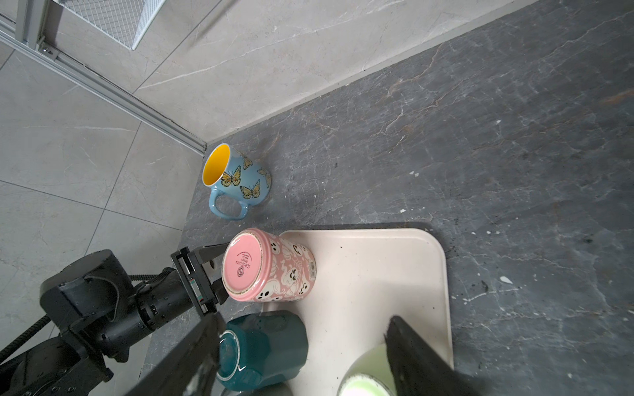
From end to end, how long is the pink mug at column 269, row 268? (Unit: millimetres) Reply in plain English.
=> From one end to the other, the pink mug at column 269, row 268 is roughly 135 mm.
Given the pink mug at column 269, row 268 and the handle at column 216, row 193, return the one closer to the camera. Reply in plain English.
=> Looking at the pink mug at column 269, row 268 and the handle at column 216, row 193, what sits nearer the lens is the pink mug.
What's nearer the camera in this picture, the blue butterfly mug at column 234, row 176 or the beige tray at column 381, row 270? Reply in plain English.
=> Checking the blue butterfly mug at column 234, row 176 against the beige tray at column 381, row 270, the one with less depth is the beige tray.
